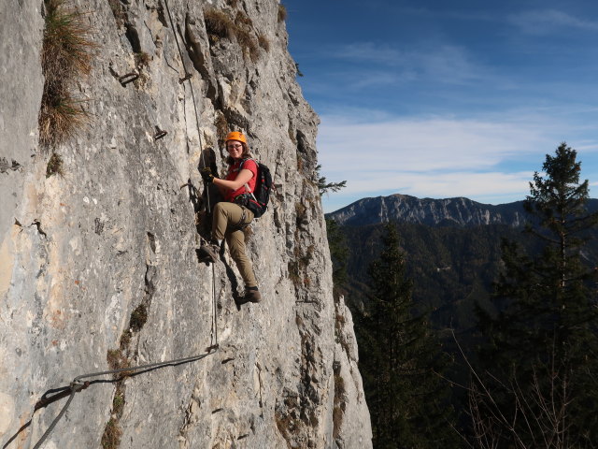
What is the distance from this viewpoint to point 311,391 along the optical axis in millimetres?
11008

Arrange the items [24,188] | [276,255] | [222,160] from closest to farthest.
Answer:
1. [24,188]
2. [222,160]
3. [276,255]

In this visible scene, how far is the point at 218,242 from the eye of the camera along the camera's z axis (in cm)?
771

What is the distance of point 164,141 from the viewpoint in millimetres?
6367

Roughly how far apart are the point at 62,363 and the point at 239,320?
4.36m

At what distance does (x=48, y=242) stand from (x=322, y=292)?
364 inches

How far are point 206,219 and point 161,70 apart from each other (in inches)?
104

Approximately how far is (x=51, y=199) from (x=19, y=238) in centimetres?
58

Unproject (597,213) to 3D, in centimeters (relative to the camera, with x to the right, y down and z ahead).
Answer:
(1480, -53, 2014)

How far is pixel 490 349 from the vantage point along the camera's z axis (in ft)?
72.3

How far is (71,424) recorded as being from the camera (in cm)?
420

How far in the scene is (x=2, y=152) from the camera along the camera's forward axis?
3369 millimetres

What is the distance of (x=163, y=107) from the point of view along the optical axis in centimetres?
648

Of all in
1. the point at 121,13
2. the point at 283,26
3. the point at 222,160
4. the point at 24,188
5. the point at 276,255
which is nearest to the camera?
the point at 24,188

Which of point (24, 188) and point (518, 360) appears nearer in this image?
point (24, 188)

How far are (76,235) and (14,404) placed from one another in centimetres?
168

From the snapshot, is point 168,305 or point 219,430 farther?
point 219,430

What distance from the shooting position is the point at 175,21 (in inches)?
282

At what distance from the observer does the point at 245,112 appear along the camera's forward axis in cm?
928

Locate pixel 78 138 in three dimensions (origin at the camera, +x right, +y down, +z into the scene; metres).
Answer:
(-2.44, -0.95, 4.50)

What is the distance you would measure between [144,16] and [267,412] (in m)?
8.34

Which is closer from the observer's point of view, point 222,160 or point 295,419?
point 222,160

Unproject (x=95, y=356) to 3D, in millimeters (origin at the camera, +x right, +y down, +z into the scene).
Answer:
(-2333, 1518, 4664)
